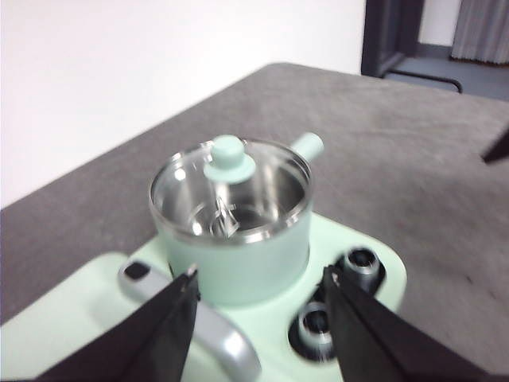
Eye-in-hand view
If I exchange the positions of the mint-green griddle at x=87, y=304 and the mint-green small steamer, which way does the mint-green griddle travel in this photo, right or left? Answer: right
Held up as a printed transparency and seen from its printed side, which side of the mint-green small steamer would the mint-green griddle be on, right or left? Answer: left
